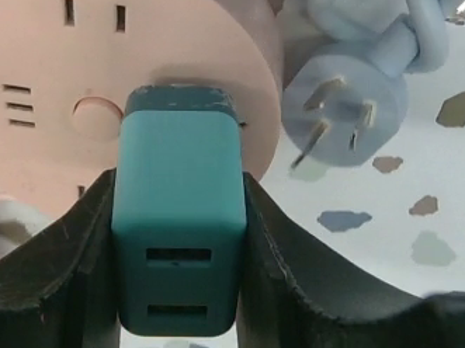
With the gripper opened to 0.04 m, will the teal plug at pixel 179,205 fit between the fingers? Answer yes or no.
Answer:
yes
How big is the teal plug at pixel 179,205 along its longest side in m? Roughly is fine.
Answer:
0.06 m
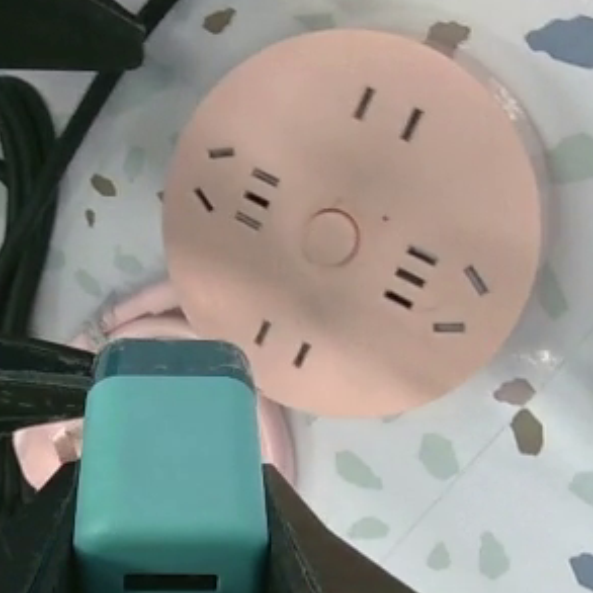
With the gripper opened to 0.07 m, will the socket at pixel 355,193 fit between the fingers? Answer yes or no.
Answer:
no
